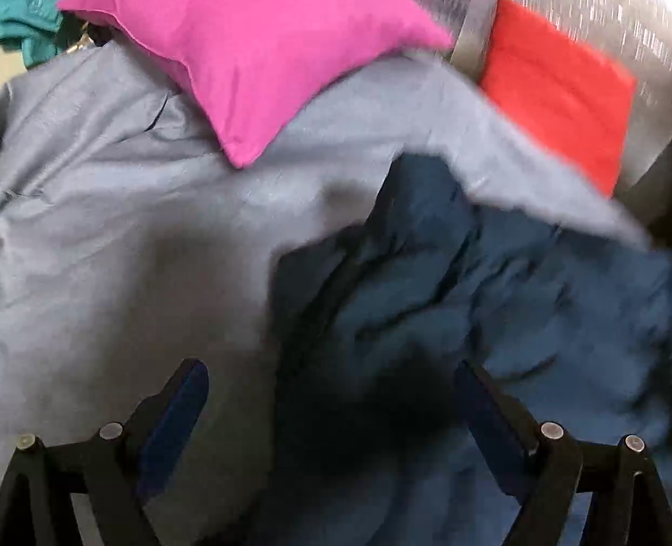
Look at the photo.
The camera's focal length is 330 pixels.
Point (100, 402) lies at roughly 5.8 in from the camera.
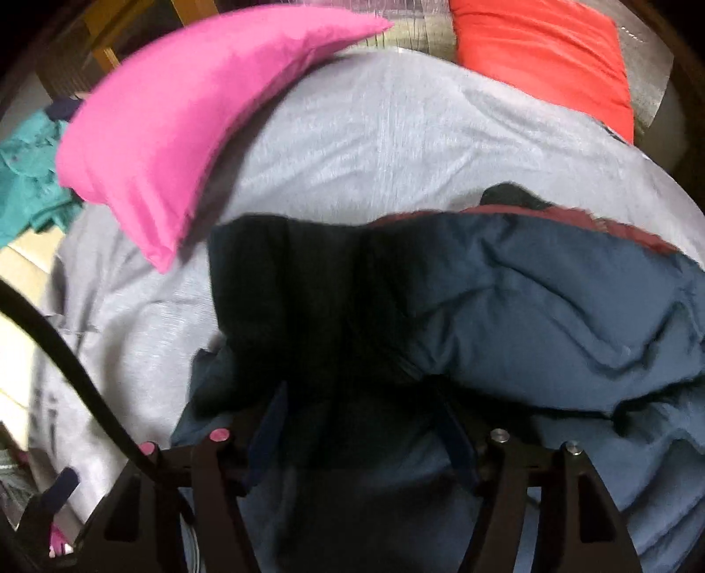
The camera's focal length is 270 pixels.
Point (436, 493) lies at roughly 3.5 in from the camera.
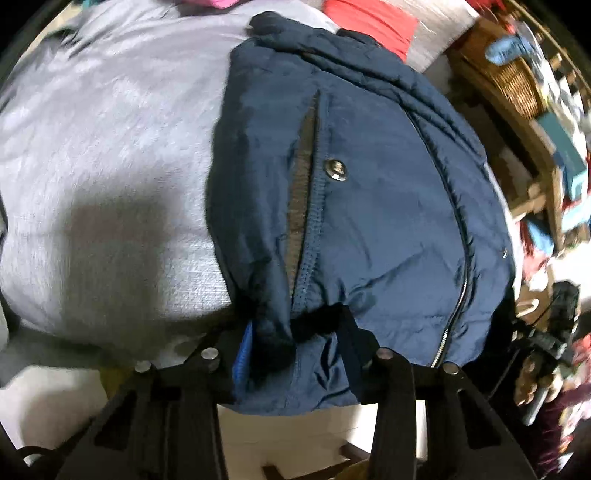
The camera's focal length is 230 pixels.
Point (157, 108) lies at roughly 4.6 in from the camera.
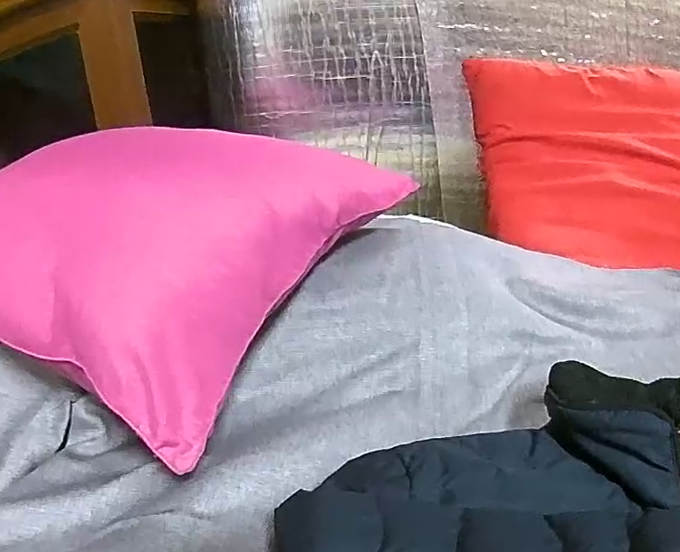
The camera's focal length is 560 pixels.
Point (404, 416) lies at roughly 16.2 in from the camera.
